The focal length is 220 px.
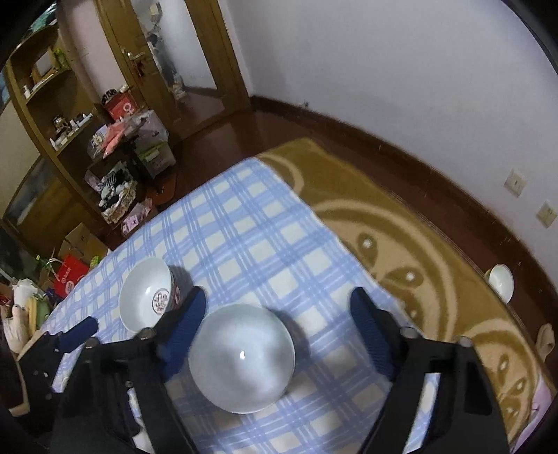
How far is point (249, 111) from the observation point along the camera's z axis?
178.5 centimetres

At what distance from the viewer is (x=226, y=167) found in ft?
4.153

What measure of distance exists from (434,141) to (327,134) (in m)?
0.719

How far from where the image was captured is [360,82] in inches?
32.28

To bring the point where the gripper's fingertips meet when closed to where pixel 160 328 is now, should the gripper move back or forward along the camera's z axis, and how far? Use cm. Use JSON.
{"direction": "back", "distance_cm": 5.6}

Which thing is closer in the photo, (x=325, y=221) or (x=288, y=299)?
(x=288, y=299)

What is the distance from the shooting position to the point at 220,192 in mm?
381

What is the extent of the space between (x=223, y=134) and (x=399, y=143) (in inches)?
51.51

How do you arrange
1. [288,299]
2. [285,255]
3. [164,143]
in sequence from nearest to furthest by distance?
1. [288,299]
2. [285,255]
3. [164,143]

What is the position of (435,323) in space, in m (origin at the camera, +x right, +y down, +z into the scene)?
(0.191, 0.112, 0.192)

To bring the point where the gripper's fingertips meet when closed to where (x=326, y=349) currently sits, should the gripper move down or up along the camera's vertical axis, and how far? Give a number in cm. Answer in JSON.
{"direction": "down", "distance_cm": 9.0}

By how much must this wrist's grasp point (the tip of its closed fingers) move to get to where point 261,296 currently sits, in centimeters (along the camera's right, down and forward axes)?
(-2.1, 4.1, 12.2)

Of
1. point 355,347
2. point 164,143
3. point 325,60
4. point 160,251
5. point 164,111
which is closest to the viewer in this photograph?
point 355,347

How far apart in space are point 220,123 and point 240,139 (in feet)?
1.669

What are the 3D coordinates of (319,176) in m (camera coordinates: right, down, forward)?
(0.073, -0.098, 0.369)

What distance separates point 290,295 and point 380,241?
0.467 feet

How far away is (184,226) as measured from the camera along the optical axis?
1.152 feet

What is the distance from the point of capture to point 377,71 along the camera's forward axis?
69.3cm

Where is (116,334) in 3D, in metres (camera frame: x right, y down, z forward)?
(-0.280, 0.177, 0.261)

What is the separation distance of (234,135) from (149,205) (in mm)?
867

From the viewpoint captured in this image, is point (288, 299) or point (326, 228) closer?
point (288, 299)

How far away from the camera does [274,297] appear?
0.814ft

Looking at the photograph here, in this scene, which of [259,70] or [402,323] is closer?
[402,323]

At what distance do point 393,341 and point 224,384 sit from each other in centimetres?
19.8

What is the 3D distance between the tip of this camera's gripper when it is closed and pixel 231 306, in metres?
0.099

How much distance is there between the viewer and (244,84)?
164.2 cm

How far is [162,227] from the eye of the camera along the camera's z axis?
36.8cm
